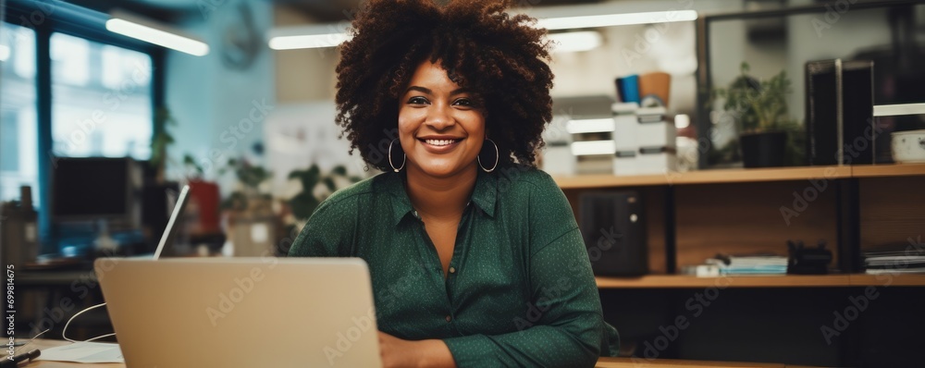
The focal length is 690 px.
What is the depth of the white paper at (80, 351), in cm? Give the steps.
Edges: (35, 358), (124, 358)
Actual size ≈ 18.7 cm
Apparent size = 124 - 35 = 89 px
Depth = focal length * actual size / apparent size = 690 * 18.7 / 89 = 145.0 cm
